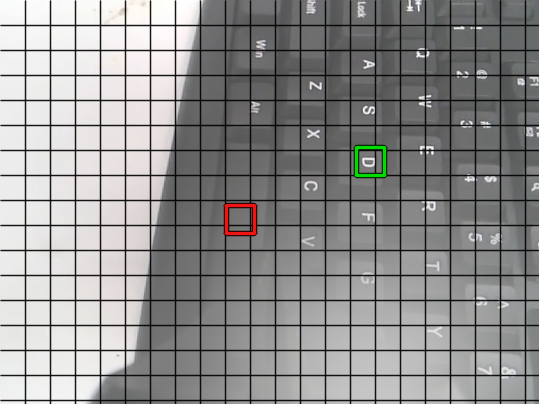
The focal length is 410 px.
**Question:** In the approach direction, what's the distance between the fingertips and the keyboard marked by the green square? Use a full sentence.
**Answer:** The gripper's remaining advance to be level with the keyboard marked by the green square is 3.3 cm.

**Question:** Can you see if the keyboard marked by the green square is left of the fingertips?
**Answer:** No

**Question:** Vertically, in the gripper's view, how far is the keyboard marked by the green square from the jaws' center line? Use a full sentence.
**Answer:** To line the gripper up with the keyboard marked by the green square in its own frame, it must move 3.2 cm up.

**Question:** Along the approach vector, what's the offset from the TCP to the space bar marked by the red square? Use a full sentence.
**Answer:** Along the gripper's pointing direction, the space bar marked by the red square lies ahead of the fingertips by 2.4 cm.

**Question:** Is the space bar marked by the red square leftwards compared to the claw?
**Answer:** Yes

